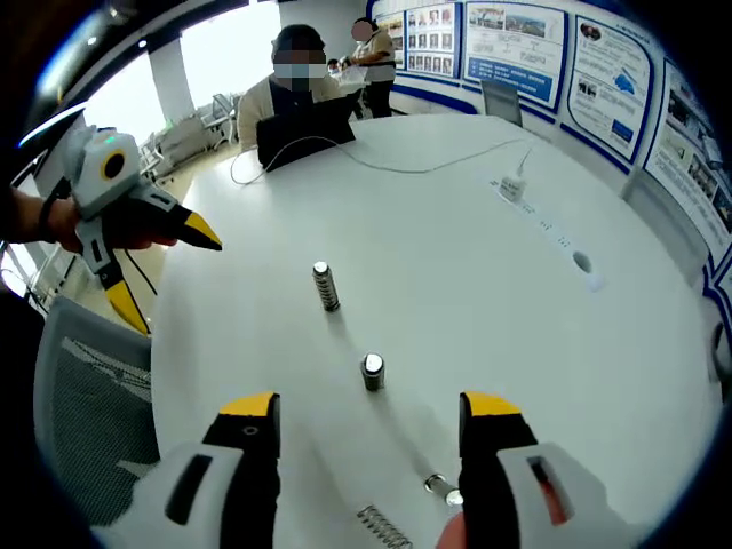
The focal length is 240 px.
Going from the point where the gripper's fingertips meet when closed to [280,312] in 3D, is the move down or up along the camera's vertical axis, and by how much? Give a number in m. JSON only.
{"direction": "up", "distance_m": 0.032}

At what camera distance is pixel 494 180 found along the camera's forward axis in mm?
380

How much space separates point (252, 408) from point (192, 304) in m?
0.200

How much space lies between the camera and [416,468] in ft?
0.463

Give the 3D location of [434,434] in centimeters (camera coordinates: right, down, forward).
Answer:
(5.0, 11.8, 15.8)

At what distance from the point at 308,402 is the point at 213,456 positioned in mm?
113

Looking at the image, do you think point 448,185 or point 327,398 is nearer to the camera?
point 327,398

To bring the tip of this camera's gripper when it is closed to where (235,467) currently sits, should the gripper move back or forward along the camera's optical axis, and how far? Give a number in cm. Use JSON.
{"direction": "back", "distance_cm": 5.9}

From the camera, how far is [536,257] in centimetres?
26.2

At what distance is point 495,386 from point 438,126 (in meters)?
0.689

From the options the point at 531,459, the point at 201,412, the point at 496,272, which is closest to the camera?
the point at 531,459

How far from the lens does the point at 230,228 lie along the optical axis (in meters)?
0.324

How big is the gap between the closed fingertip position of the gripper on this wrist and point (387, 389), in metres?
0.063

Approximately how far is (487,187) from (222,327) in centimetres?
44.7

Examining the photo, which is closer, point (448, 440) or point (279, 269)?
point (448, 440)

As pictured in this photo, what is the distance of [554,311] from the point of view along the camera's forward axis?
0.213 metres

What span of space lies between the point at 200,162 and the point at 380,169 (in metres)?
3.828

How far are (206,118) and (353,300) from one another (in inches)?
174.44

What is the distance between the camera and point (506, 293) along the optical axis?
233mm

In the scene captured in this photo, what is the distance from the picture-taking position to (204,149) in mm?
2863

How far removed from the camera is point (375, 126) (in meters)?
0.578

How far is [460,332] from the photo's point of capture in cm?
21.0

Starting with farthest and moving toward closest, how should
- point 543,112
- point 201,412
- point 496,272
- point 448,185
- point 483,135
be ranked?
point 543,112 → point 483,135 → point 448,185 → point 496,272 → point 201,412

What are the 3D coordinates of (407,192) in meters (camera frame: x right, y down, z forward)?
(0.057, -0.140, 0.350)

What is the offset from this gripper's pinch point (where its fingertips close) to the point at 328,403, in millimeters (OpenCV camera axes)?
(-38, 36, 52)

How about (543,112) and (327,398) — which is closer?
(327,398)

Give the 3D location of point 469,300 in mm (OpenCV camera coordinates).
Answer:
(100, 17, 230)
